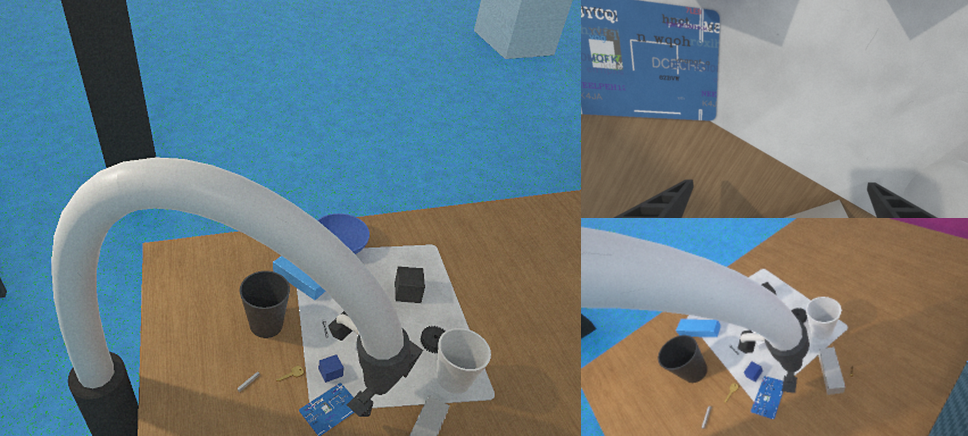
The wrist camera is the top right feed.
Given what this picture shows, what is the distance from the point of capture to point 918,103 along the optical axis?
0.477 ft

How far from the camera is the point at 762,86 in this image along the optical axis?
0.128 metres

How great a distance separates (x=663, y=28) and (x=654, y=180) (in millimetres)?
86

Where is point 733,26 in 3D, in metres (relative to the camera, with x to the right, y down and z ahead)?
(-0.019, -0.037, 0.114)

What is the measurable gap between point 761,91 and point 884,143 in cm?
8.4

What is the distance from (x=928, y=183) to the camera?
15.7 centimetres

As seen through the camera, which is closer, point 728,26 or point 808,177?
point 728,26

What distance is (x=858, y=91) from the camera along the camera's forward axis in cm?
13.7

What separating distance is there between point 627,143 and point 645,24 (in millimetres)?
64

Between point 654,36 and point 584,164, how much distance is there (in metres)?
0.082

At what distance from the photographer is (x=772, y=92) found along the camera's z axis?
130 mm

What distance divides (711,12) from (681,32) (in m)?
0.016

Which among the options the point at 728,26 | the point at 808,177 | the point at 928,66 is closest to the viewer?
the point at 728,26

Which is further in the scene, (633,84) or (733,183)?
(733,183)

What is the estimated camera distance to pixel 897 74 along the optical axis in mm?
136

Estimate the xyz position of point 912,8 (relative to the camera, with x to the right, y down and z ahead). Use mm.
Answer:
(68, -49, 122)

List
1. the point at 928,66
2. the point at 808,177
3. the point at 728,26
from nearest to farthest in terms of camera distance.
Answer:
the point at 728,26, the point at 928,66, the point at 808,177

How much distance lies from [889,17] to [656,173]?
14.9 cm

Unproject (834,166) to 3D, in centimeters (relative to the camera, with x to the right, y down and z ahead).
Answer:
(3.8, 3.6, 15.6)

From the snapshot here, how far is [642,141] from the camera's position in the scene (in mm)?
133

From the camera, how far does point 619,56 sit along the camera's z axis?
0.112 meters

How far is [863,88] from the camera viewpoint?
13.6 cm
